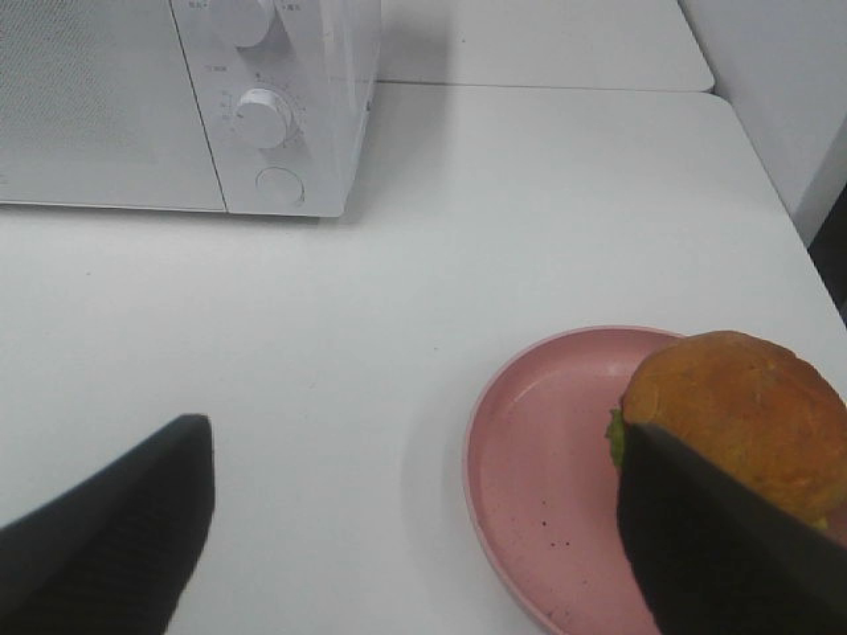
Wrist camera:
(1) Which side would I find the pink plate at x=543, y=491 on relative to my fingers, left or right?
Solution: right
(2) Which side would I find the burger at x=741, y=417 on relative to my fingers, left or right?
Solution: right
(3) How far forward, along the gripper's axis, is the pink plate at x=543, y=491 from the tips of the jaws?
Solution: 20 centimeters
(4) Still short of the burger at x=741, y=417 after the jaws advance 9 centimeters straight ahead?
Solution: yep
